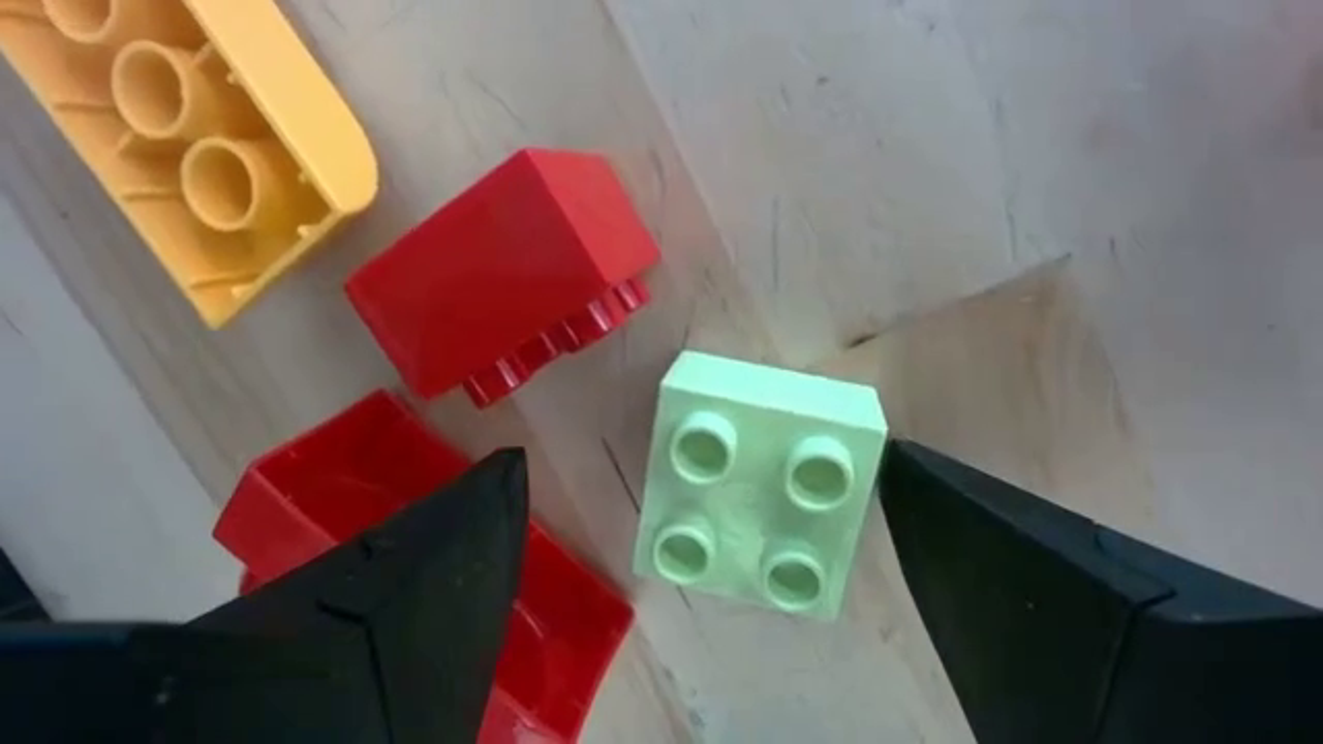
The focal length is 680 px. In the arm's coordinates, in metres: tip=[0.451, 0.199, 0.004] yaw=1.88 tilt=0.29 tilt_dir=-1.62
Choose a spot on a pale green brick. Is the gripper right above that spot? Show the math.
Pale green brick: at (755, 509)
Where the gripper would land: (724, 485)
Error right in the image ≈ 0.006 m
Error up in the image ≈ 0.002 m
Image right, in the arm's axes = (cos(yaw), sin(yaw)) = (cos(1.88), sin(1.88)) = (-0.304, 0.953)
Image up, in the arm's axes = (-sin(yaw), cos(yaw)) = (-0.953, -0.304)
Move = error right · image right + error up · image up = 0.006 · (-0.304, 0.953) + 0.002 · (-0.953, -0.304) = (-0.004, 0.005) m
Goal = tip + move = (0.451, 0.199) + (-0.004, 0.005) = (0.447, 0.204) m
Length of the move = √((-0.004)² + 0.005²) = 0.006 m
Lined up (within 0.02 m)? 0.006 < 0.02, so yes
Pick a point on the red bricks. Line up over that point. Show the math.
Red bricks: at (507, 273)
Where the gripper would land: (724, 485)
Error right in the image ≈ -0.023 m
Error up in the image ≈ 0.037 m
Image right, in the arm's axes = (cos(yaw), sin(yaw)) = (cos(1.88), sin(1.88)) = (-0.304, 0.953)
Image up, in the arm's axes = (-sin(yaw), cos(yaw)) = (-0.953, -0.304)
Move = error right · image right + error up · image up = -0.023 · (-0.304, 0.953) + 0.037 · (-0.953, -0.304) = (-0.028, -0.033) m
Goal = tip + move = (0.451, 0.199) + (-0.028, -0.033) = (0.423, 0.166) m
Length of the move = √((-0.028)² + (-0.033)²) = 0.043 m
Lined up before moving (within 0.02 m)? 0.043 ≥ 0.02, so no
